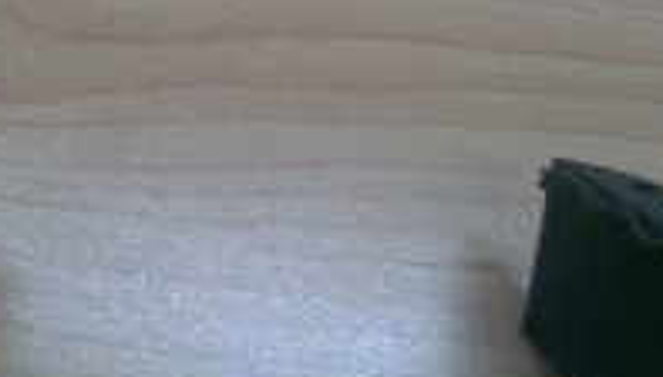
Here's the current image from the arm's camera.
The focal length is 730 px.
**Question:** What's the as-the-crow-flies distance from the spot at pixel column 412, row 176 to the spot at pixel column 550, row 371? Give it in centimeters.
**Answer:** 3.3

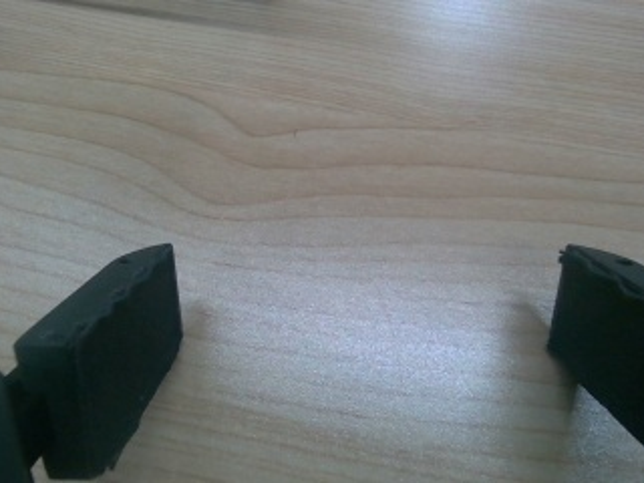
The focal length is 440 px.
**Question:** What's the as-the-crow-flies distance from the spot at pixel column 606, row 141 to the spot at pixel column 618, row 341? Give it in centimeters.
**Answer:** 8.1

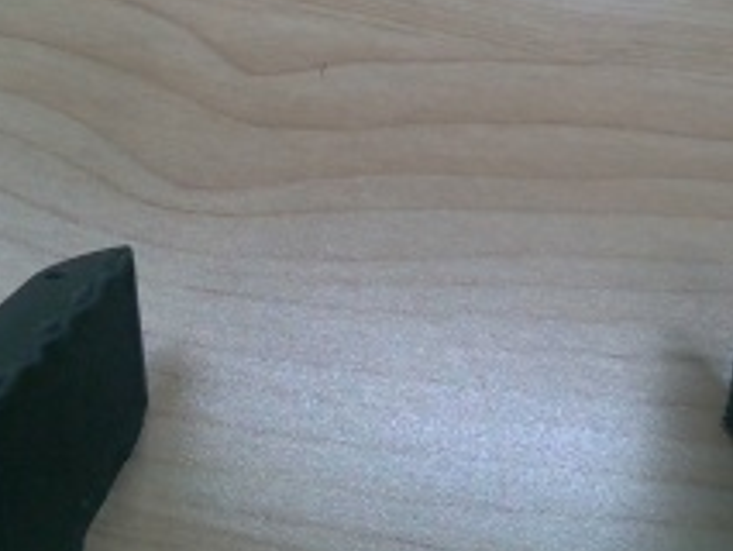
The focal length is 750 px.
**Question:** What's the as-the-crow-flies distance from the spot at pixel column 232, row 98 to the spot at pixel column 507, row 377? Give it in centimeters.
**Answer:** 6.6

